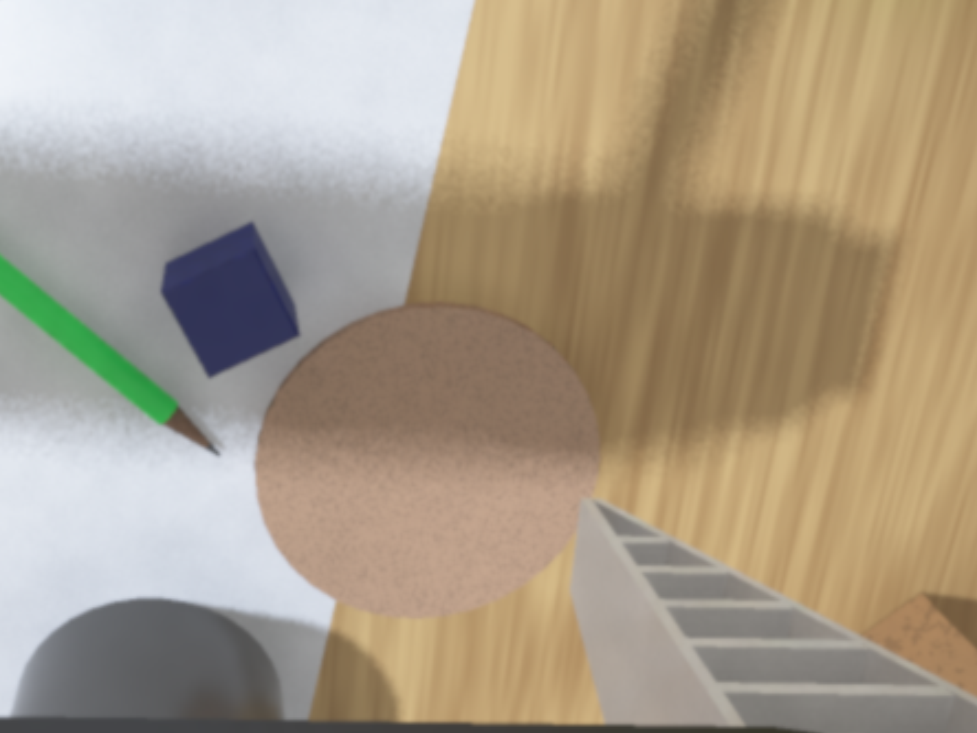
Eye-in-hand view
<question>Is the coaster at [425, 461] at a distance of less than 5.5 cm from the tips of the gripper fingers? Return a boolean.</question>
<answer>false</answer>
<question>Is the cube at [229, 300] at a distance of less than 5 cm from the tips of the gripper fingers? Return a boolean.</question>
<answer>false</answer>
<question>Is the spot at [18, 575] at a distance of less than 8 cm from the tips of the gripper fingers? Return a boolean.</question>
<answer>false</answer>
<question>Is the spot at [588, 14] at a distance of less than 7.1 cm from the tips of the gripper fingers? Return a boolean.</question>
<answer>false</answer>
